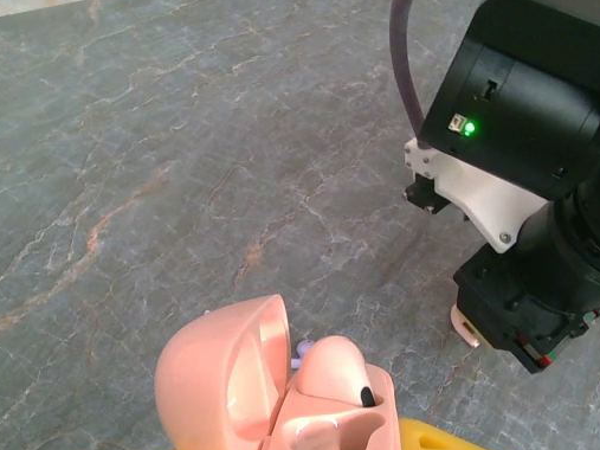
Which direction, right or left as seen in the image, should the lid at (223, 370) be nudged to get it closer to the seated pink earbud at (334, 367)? right
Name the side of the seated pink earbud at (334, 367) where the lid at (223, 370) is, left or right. left
